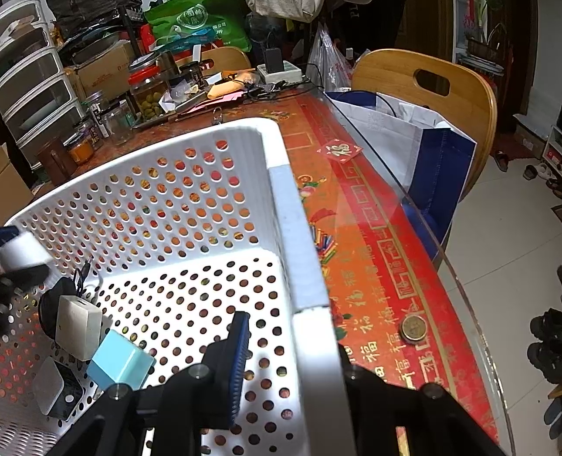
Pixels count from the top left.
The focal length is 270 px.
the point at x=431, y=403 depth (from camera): 0.059 meters
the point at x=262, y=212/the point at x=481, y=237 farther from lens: The point at x=481, y=237
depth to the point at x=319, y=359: 0.061 meters
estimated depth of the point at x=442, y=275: 0.207 meters
